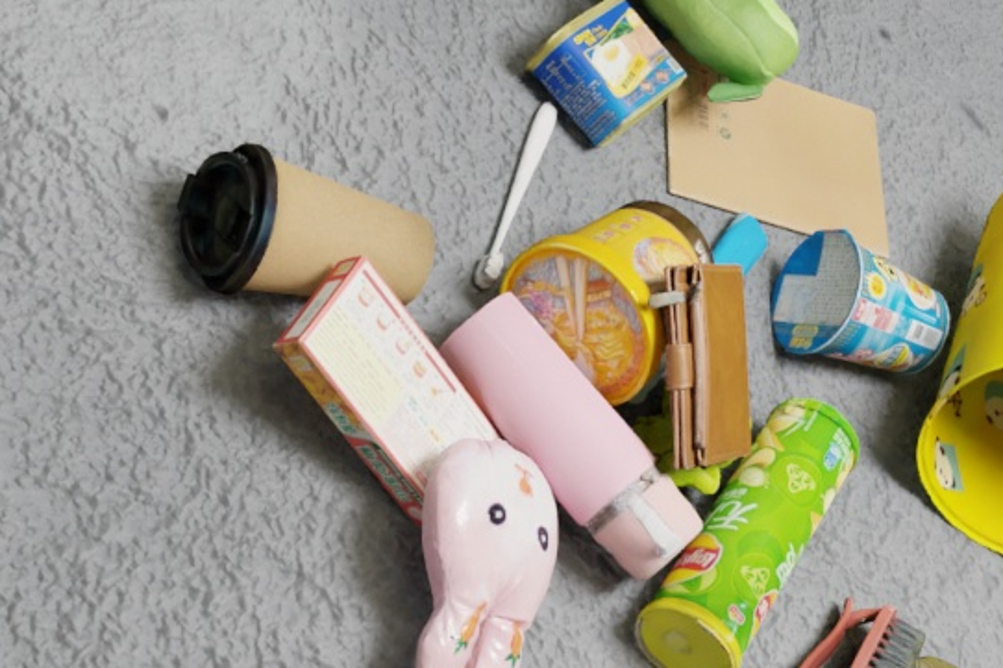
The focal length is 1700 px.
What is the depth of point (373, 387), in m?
1.009
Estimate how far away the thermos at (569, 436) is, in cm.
107.7
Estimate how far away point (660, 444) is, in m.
1.157
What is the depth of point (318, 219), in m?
1.002
